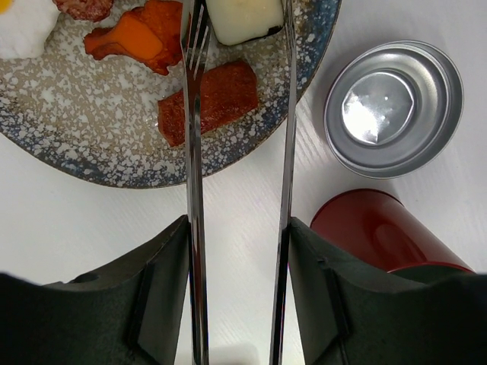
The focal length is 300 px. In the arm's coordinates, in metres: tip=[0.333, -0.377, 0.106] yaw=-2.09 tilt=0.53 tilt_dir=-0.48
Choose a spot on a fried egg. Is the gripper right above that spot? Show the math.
Fried egg: at (27, 20)
Where the gripper would land: (244, 171)
Gap right in the image ≈ -0.132 m
Gap up in the image ≈ 0.101 m
Image right, in the arm's axes = (cos(yaw), sin(yaw)) = (cos(-2.09), sin(-2.09)) = (-0.496, -0.868)
Image up, in the arm's axes = (-sin(yaw), cos(yaw)) = (0.868, -0.496)
Move = gap right · image right + gap up · image up = -0.132 · (-0.496, -0.868) + 0.101 · (0.868, -0.496) = (0.153, 0.064) m
Target = tip + move = (0.333, -0.377) + (0.153, 0.064) = (0.486, -0.313) m
Length of the move = √(0.153² + 0.064²) = 0.166 m
Lined up (within 0.02 m)? 0.166 ≥ 0.02, so no
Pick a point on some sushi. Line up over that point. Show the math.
Sushi: at (239, 20)
Where the gripper would land: (244, 171)
Gap right in the image ≈ -0.003 m
Gap up in the image ≈ 0.101 m
Image right, in the arm's axes = (cos(yaw), sin(yaw)) = (cos(-2.09), sin(-2.09)) = (-0.496, -0.868)
Image up, in the arm's axes = (-sin(yaw), cos(yaw)) = (0.868, -0.496)
Move = gap right · image right + gap up · image up = -0.003 · (-0.496, -0.868) + 0.101 · (0.868, -0.496) = (0.089, -0.047) m
Target = tip + move = (0.333, -0.377) + (0.089, -0.047) = (0.422, -0.424) m
Length of the move = √(0.089² + (-0.047)²) = 0.101 m
Lined up to begin with (within 0.02 m)? 0.101 ≥ 0.02, so no
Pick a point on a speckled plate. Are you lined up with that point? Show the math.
Speckled plate: at (81, 113)
Where the gripper would land: (244, 171)
Gap right in the image ≈ -0.121 m
Gap up in the image ≈ 0.044 m
Image right, in the arm's axes = (cos(yaw), sin(yaw)) = (cos(-2.09), sin(-2.09)) = (-0.496, -0.868)
Image up, in the arm's axes = (-sin(yaw), cos(yaw)) = (0.868, -0.496)
Move = gap right · image right + gap up · image up = -0.121 · (-0.496, -0.868) + 0.044 · (0.868, -0.496) = (0.098, 0.083) m
Target = tip + move = (0.333, -0.377) + (0.098, 0.083) = (0.431, -0.294) m
Length of the move = √(0.098² + 0.083²) = 0.128 m
Lined up (within 0.02 m)? 0.128 ≥ 0.02, so no
